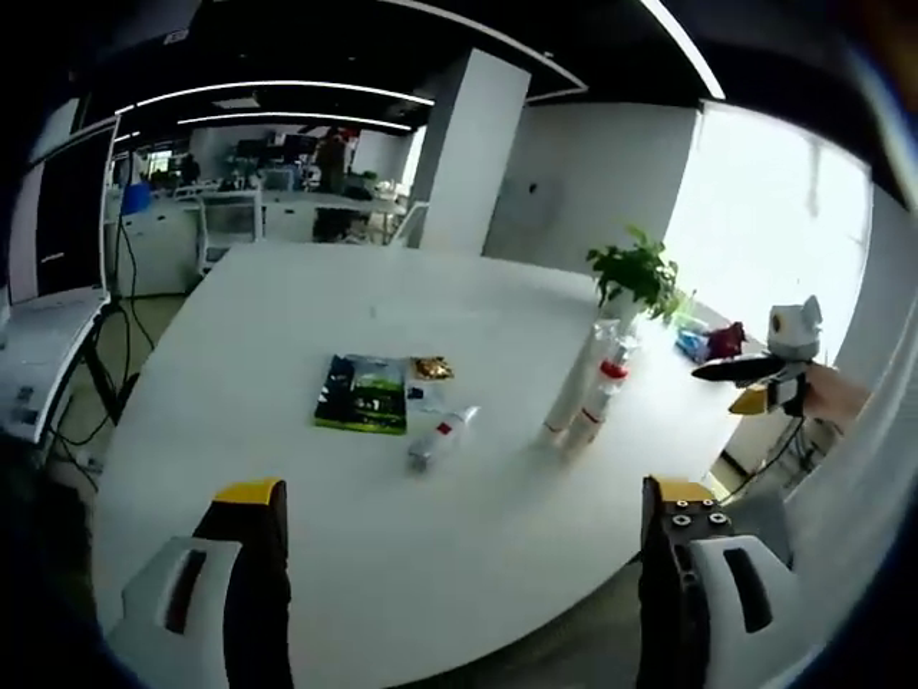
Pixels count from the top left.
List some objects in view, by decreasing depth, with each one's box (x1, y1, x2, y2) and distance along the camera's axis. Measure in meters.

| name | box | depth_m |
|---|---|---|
| white chair | [387, 201, 429, 248] | 1.890 |
| white chair | [194, 189, 264, 277] | 1.302 |
| blue plastic packet | [676, 329, 707, 363] | 0.936 |
| green potted plant | [587, 225, 683, 327] | 0.907 |
| clear plastic tube | [409, 406, 479, 472] | 0.325 |

